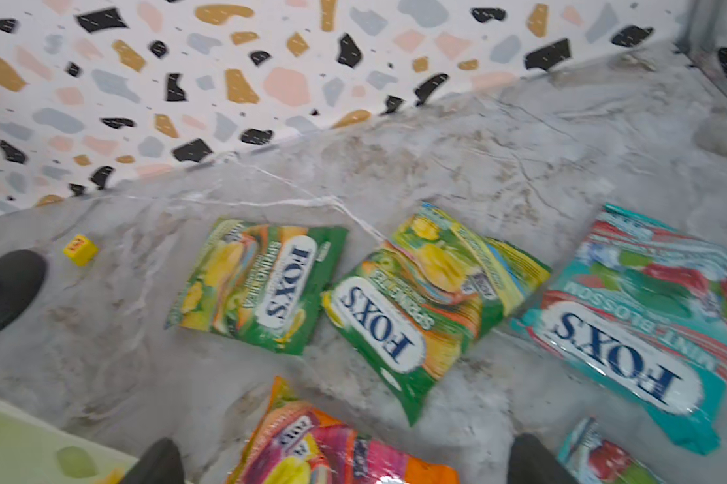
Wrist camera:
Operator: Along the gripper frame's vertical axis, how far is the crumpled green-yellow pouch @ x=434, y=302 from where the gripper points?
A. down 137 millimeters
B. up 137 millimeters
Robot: A.
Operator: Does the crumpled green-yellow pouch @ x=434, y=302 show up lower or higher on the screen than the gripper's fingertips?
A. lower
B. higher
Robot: B.
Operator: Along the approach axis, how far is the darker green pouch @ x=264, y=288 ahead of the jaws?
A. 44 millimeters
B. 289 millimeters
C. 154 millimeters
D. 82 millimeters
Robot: B.
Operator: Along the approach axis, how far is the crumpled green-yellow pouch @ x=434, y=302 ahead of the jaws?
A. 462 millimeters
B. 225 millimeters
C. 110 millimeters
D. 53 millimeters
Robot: B.
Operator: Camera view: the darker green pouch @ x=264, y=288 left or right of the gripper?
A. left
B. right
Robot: A.
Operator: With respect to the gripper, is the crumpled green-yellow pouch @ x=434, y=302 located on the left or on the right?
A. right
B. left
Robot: A.
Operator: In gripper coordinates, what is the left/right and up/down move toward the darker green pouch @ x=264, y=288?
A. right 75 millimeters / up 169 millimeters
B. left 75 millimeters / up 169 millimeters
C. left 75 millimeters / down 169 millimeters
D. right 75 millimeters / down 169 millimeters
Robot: C.
